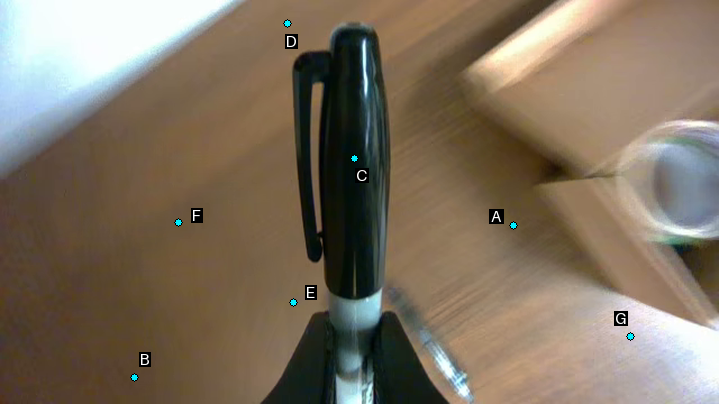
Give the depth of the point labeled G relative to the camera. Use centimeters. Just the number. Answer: 35.3
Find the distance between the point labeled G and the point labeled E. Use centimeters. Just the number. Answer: 33.8
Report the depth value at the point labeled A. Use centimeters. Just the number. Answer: 36.5
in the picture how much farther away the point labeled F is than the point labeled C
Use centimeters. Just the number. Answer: 33.2
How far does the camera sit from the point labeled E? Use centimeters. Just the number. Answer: 38.6
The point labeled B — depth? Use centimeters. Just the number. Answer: 40.4
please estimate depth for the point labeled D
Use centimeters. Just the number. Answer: 38.9
